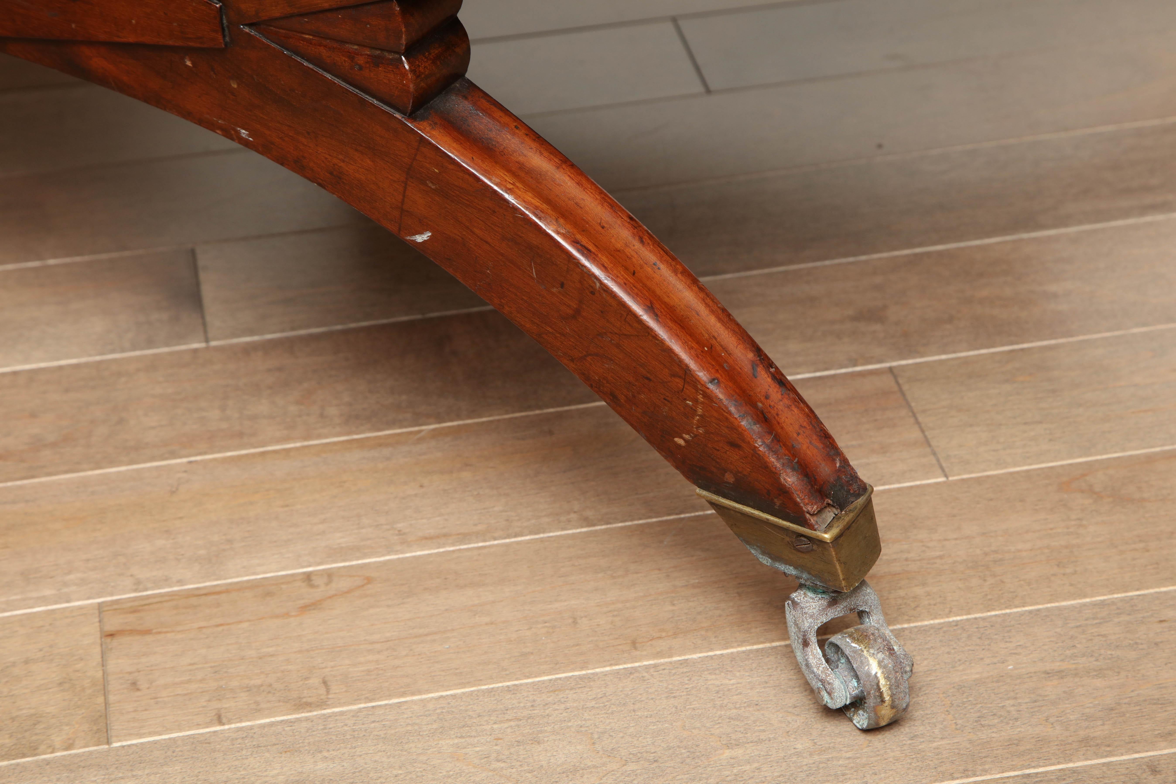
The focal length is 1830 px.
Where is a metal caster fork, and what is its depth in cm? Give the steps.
Pixel: (850, 655)
Edges: (803, 585), (894, 719)
Size in pixels = √((894 − 803)² + (719 − 585)²) = 162 px
Actual size ≈ 5.5 cm
Depth = focal length × actual size ÷ size in pixels = 1830 × 5.5 ÷ 162 = 62.1 cm
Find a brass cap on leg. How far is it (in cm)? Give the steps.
Pixel: (806, 544)
Edges: (698, 493), (879, 554)
Size in pixels = √((879 − 698)² + (554 − 493)²) = 191 px
Actual size ≈ 6.4 cm
Depth = focal length × actual size ÷ size in pixels = 1830 × 6.4 ÷ 191 = 61.3 cm
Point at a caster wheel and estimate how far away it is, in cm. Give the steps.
Pixel: (870, 675)
Edges: (852, 629), (888, 723)
Size in pixels = √((888 − 852)² + (723 − 629)²) = 101 px
Actual size ≈ 3.4 cm
Depth = focal length × actual size ÷ size in pixels = 1830 × 3.4 ÷ 101 = 61.6 cm
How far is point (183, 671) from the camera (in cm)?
65.3
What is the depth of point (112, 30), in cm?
60.7
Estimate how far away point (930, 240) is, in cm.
84.8
